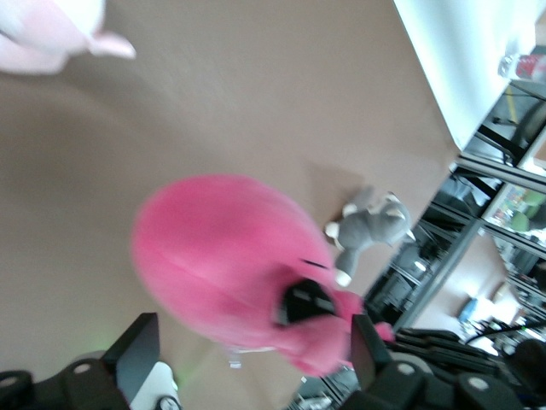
Could you check which is nearer to the camera, the surface at (107, 192) or the surface at (212, 225)?
(A) the surface at (107, 192) (B) the surface at (212, 225)
(B) the surface at (212, 225)

Depth estimate for the surface at (76, 20), please.
(A) 47 cm (B) 29 cm
(B) 29 cm

the camera and the surface at (311, 136) less than 30 cm apart?
(A) No (B) Yes
(A) No

depth of the surface at (320, 287)
(A) 50 cm (B) 26 cm (C) 96 cm
(B) 26 cm

Estimate depth: the surface at (352, 239).
(A) 85 cm (B) 317 cm (C) 44 cm (D) 164 cm
(A) 85 cm

Give me the depth of the surface at (131, 362).
(A) 19 cm (B) 28 cm (C) 43 cm (D) 12 cm
(D) 12 cm

